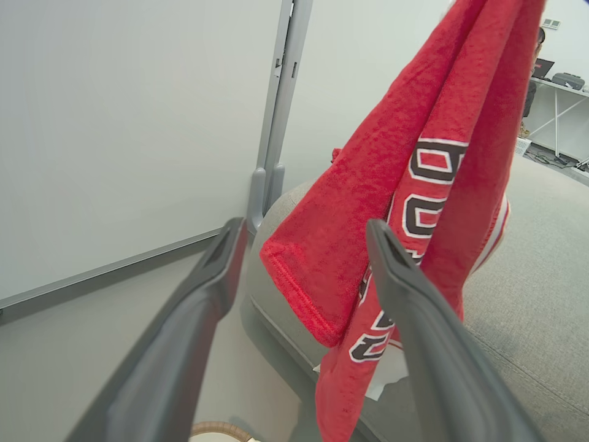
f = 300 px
[request] Under 30 centimeters from the camera, the surface at (22, 331)?
[reply] no
[request] Under 38 centimeters from the camera, the surface at (318, 23)?
[reply] no
[request] Under 100 centimeters from the camera, the surface at (177, 144)?
[reply] yes
